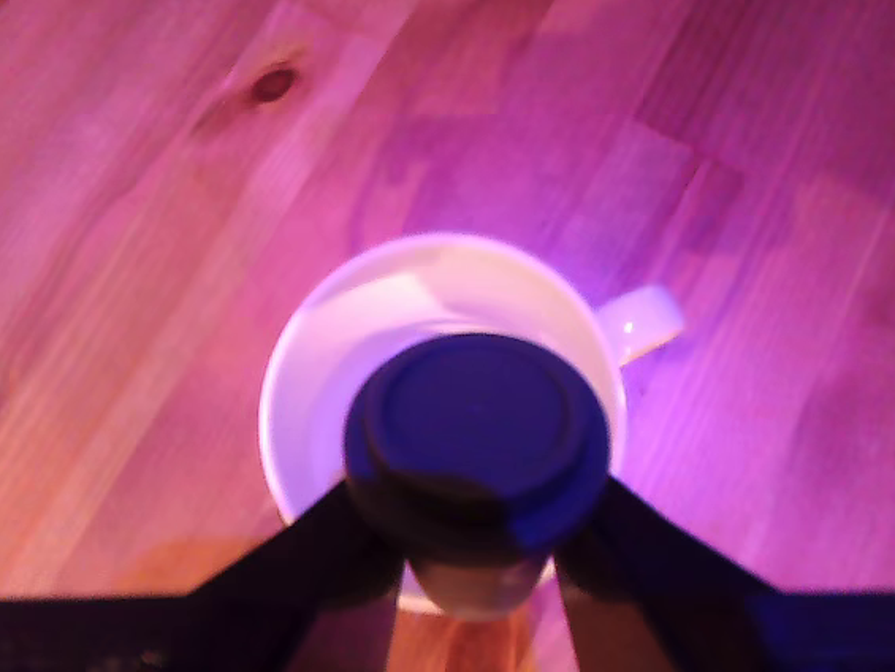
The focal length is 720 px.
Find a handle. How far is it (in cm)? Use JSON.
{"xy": [642, 319], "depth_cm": 17.5}
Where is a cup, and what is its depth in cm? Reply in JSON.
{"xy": [420, 287], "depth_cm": 17.4}
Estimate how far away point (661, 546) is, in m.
0.089
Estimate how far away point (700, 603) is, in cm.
6.4
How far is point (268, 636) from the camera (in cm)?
6.7
